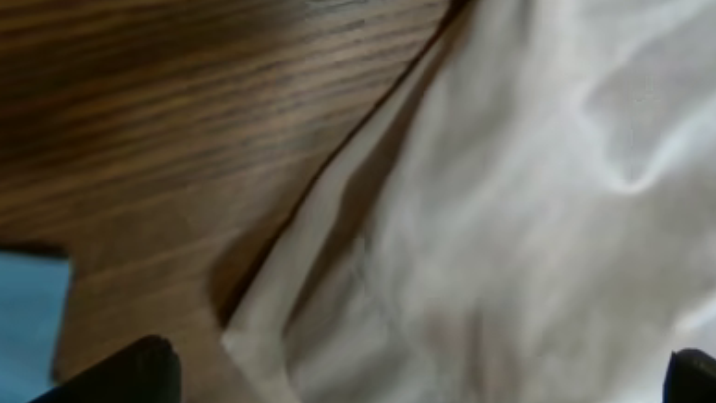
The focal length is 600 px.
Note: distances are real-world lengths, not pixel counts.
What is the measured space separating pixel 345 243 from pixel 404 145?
28 millimetres

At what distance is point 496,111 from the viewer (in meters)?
0.143

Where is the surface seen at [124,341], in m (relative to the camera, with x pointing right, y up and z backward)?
(-0.054, -0.032, -0.150)

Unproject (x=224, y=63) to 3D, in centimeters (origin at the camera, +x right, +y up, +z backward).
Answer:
(-2.8, 3.0, -13.2)

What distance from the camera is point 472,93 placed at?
14.1cm

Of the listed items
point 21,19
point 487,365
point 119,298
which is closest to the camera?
point 21,19

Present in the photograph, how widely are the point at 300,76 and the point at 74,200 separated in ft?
0.180

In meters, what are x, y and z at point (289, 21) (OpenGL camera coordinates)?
(-0.015, 0.039, -0.131)

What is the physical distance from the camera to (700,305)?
0.173 metres

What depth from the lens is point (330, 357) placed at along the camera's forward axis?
6.25 inches

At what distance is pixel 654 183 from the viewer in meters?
0.162

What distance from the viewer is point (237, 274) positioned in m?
0.150

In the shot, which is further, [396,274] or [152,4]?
[396,274]

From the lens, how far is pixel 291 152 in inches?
5.57

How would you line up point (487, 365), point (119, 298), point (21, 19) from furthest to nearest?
point (487, 365)
point (119, 298)
point (21, 19)

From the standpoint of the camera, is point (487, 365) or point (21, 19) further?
point (487, 365)

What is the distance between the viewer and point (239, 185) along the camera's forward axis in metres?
0.142

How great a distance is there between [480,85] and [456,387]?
0.269 feet

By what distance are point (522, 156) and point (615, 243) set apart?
4.4 cm

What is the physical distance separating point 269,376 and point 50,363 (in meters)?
0.049

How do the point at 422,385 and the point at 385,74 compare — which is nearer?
the point at 385,74

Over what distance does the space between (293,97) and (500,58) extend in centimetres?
4.9

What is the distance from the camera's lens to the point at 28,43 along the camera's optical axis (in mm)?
123
